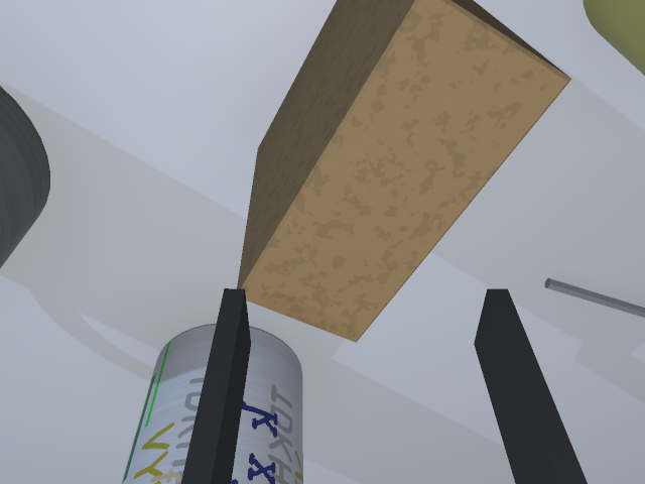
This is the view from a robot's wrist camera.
I'm checking: the hex key at pixel (595, 297) further than 50 cm from the camera? No
How far is the box at pixel (383, 152) from me, looking through this camera? Use centimetres. Answer in a sentence. In camera coordinates, the box at pixel (383, 152) has a depth of 11.5 cm.
Where along the depth axis is the can at pixel (260, 420), counting from the camera? Use centimetres. Answer in a sentence. The can at pixel (260, 420) appears at a camera distance of 21.7 cm.
How far into the scene is the spot at pixel (410, 212), counting from the camera? Use centimetres. Answer in a sentence. The camera sees the spot at pixel (410, 212) at a depth of 12.3 cm.
